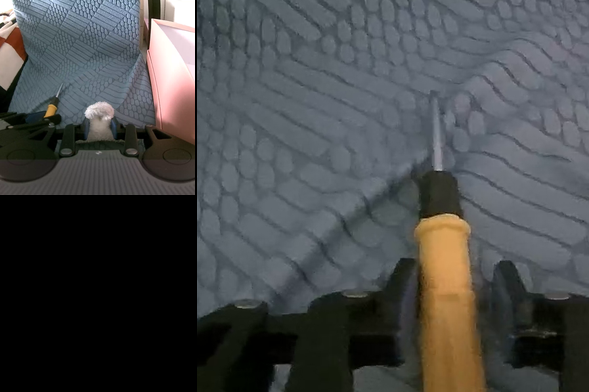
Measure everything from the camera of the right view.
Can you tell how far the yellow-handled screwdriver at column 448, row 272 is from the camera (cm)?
~15.3 centimeters

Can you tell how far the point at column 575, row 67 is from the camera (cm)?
~24.1 centimeters

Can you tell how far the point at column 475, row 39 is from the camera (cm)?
~25.7 centimeters

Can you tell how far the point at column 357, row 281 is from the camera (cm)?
~18.0 centimeters

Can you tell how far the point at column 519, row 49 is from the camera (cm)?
~24.8 centimeters

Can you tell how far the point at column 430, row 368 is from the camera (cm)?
~13.3 centimeters

